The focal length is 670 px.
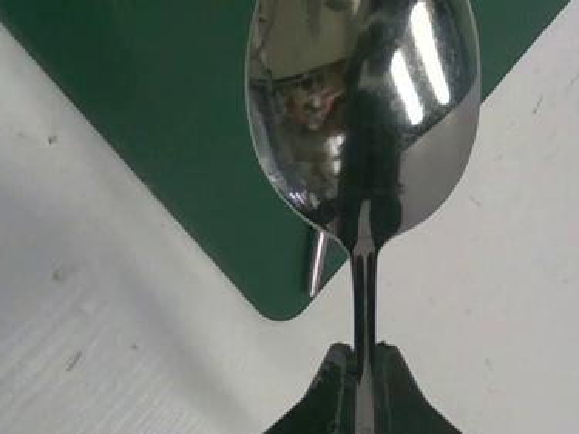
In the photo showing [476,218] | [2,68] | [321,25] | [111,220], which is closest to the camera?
[321,25]

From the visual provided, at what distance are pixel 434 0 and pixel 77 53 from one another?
15.3 cm

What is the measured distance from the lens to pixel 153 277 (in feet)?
0.800

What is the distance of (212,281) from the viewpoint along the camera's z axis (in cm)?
25.7

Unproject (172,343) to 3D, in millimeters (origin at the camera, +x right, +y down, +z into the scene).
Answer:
(-43, 47, 250)

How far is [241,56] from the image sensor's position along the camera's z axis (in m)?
0.255

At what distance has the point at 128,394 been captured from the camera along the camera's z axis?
0.242 meters

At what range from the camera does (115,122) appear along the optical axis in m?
0.232

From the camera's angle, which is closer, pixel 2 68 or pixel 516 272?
pixel 2 68

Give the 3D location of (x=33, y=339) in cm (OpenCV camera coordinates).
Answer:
(-8.2, 4.0, 22.4)

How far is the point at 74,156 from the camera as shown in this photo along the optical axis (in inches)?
8.93

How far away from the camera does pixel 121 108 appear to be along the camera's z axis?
9.16 inches

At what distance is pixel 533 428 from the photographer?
378mm

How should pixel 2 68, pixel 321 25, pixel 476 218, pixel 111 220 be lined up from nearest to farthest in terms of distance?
pixel 321 25 < pixel 2 68 < pixel 111 220 < pixel 476 218

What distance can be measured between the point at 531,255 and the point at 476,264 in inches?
1.81

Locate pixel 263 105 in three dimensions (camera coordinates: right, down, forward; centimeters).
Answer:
(-0.4, -1.8, 11.1)

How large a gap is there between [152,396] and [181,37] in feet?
0.420

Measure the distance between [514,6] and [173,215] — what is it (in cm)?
20.7

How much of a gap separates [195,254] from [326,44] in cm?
15.9

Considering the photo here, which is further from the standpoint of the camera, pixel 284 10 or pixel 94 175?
pixel 94 175

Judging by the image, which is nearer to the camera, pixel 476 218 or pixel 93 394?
pixel 93 394

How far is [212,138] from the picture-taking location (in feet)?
0.824

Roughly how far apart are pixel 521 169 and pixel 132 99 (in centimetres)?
21.1
